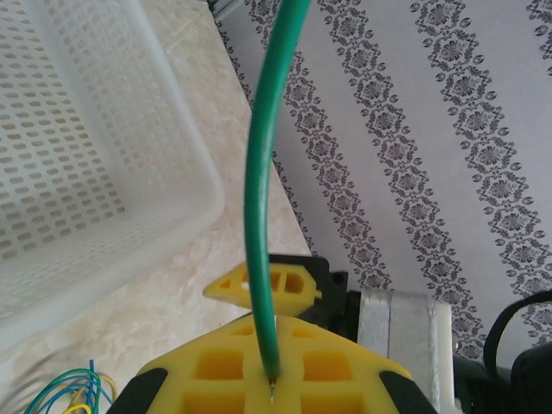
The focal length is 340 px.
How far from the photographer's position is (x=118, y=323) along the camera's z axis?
1.089 ft

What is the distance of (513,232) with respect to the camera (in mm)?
559

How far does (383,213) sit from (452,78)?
0.849 ft

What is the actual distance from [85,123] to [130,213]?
0.343 ft

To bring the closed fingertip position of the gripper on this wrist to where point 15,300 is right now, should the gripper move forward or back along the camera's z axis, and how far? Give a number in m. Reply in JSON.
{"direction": "forward", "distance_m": 0.111}

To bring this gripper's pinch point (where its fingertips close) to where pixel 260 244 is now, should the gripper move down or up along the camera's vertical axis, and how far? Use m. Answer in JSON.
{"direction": "up", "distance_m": 0.029}

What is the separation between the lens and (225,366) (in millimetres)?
72

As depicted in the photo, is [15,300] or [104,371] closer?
[15,300]

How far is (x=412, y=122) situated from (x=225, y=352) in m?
0.61

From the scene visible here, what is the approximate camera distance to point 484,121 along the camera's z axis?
1.764ft

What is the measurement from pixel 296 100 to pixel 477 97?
31.7 centimetres

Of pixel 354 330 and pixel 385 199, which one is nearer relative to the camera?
pixel 354 330

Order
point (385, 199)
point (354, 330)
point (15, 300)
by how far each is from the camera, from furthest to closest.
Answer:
point (385, 199), point (15, 300), point (354, 330)

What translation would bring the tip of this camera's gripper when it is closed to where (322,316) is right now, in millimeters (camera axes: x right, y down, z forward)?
(28, 24, 94)

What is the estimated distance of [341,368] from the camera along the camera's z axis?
0.231ft

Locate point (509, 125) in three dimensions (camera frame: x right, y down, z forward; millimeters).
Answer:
(373, -132, 523)

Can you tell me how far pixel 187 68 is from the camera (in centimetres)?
53.0

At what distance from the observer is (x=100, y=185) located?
351 mm

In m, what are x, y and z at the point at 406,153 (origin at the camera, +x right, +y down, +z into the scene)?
(0.246, -0.101, 0.609)

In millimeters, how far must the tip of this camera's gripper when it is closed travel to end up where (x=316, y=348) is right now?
23

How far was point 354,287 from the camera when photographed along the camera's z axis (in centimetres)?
73.5

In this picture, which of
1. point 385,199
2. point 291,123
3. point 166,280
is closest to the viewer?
point 166,280

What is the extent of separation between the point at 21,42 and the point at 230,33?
1.517 feet

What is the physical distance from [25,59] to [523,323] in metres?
0.78

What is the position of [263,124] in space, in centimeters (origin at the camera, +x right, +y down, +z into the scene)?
(-0.1, -1.3, 5.1)

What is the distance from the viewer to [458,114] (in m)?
0.55

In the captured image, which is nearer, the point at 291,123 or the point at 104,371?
the point at 104,371
